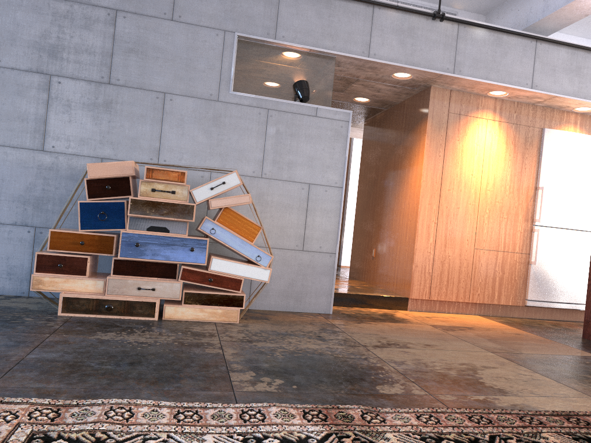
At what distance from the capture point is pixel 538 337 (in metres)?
5.17

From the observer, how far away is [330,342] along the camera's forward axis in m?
3.96

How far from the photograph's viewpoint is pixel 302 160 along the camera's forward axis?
525 centimetres

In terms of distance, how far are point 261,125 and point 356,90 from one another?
1990mm

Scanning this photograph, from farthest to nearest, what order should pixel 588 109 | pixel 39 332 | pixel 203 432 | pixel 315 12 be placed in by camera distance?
pixel 588 109, pixel 315 12, pixel 39 332, pixel 203 432

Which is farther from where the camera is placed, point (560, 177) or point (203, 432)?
point (560, 177)

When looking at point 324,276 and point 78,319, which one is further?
point 324,276

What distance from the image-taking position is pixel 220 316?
433cm

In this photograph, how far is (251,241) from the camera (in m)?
4.46

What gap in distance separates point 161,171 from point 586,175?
17.6 ft

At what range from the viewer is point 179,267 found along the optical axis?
4.98m

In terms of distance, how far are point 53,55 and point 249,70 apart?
179cm

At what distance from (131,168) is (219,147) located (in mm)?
1077

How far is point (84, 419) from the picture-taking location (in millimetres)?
2013

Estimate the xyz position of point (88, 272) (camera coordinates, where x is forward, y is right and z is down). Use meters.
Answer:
(4.16, -1.86, 0.33)

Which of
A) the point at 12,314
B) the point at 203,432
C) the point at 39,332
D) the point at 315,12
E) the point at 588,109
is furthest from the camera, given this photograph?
the point at 588,109

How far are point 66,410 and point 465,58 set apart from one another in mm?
5202

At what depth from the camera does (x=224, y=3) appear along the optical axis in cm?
501

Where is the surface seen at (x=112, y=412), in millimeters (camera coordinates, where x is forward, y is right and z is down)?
(2086, -836, 735)

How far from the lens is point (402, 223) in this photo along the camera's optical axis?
653 cm

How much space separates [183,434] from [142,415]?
23 centimetres

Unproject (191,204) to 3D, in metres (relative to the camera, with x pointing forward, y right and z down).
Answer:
(4.23, -1.04, -0.23)

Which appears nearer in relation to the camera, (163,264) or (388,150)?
(163,264)
